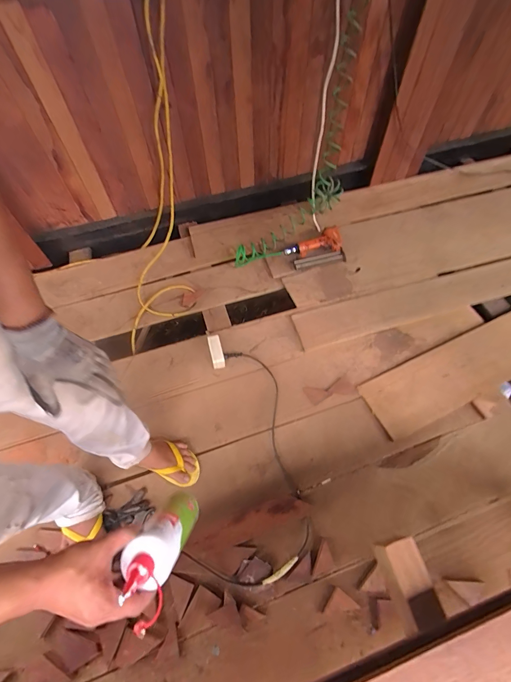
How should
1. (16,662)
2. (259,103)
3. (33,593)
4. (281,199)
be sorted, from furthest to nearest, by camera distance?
(281,199), (259,103), (16,662), (33,593)

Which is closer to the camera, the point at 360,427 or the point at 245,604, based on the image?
the point at 245,604

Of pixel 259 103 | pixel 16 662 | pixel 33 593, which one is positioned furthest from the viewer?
pixel 259 103

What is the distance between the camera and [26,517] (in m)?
0.55

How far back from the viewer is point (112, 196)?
3.981 ft

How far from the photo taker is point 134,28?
2.885ft

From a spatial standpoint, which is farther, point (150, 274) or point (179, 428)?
point (150, 274)

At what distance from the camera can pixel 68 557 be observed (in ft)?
1.18

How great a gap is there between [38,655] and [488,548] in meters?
1.09

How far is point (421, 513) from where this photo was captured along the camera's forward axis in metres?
0.82

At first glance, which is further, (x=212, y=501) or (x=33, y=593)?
(x=212, y=501)

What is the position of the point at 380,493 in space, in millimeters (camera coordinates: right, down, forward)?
(340, 414, 853)

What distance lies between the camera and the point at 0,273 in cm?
38.2

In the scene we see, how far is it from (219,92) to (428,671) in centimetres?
140.7

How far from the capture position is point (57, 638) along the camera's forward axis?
27.97 inches

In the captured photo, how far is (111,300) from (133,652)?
1.05 m

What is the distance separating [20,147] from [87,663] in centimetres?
143.6

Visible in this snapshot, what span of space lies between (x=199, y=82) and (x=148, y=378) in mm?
971

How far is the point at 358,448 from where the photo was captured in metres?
0.92

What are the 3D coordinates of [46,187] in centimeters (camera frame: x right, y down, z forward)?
(-75.1, -54.8, 113.3)

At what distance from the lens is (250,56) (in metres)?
1.04

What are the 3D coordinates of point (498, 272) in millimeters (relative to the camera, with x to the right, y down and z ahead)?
(941, -263, 1232)

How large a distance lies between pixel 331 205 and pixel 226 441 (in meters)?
1.08
